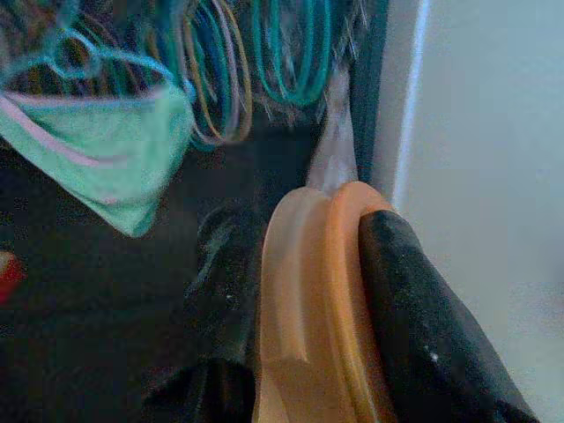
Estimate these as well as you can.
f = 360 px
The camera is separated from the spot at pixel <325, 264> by 8 centimeters.
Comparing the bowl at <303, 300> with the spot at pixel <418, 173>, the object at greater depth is the spot at pixel <418, 173>.
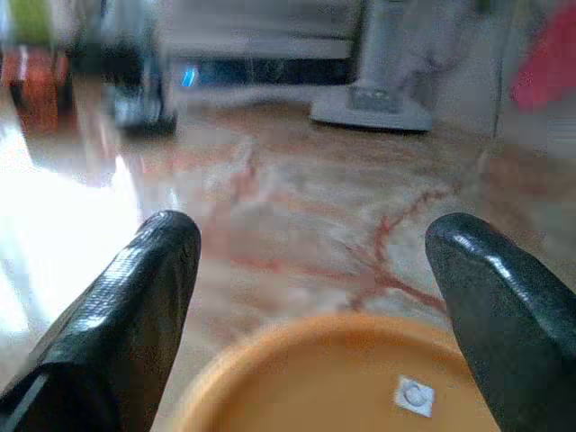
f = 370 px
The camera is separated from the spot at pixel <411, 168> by 49 centimeters.
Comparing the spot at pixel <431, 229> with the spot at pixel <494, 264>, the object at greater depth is the spot at pixel <431, 229>.
